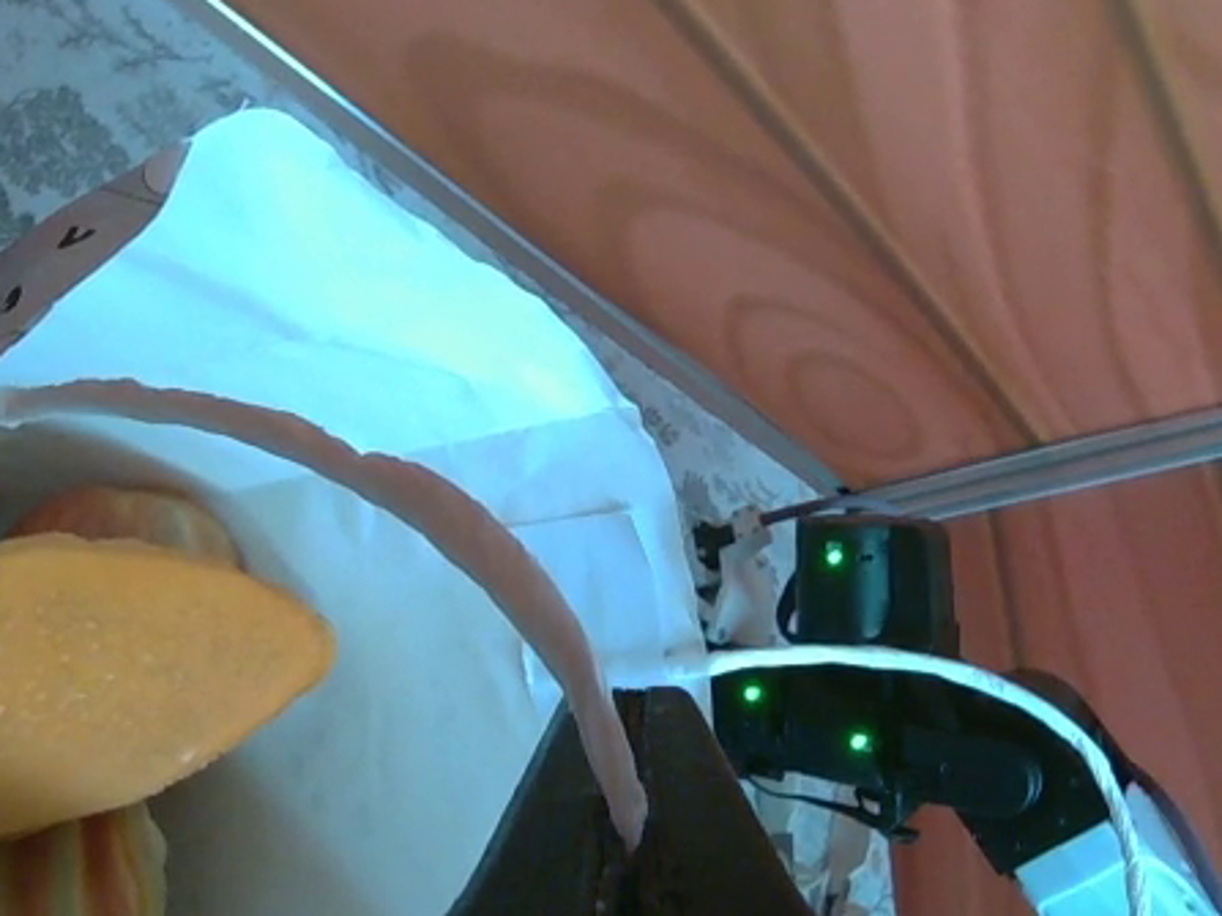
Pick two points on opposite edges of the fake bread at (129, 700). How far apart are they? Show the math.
Physical size ≈ 6.0 cm
Edges: (100, 543), (147, 796)
Apparent size = √((147 − 100)² + (796 − 543)²) = 257 px
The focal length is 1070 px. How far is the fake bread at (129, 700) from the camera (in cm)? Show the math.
Depth = focal length × physical size ÷ apparent size = 1070 × 6.0 ÷ 257 = 25.0 cm
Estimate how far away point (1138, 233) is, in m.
0.75
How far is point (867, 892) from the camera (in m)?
0.86
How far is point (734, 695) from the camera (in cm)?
51.5
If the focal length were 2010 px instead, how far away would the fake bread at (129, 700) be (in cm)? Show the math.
Depth = focal length × physical size ÷ apparent size = 2010 × 6.0 ÷ 257 = 46.9 cm
